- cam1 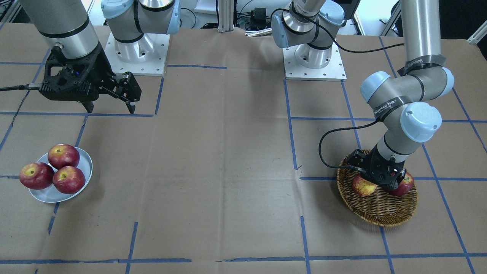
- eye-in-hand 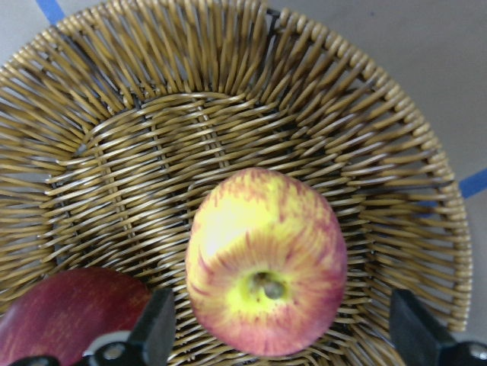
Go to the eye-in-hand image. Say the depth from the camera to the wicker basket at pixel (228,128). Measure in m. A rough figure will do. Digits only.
0.19
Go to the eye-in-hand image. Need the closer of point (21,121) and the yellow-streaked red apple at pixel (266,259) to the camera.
yellow-streaked red apple at pixel (266,259)
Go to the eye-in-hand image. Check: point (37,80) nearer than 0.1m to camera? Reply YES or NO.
NO
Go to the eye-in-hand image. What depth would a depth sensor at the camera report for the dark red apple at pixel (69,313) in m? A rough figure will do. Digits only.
0.16
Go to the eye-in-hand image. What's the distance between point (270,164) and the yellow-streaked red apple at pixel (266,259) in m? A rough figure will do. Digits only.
0.06
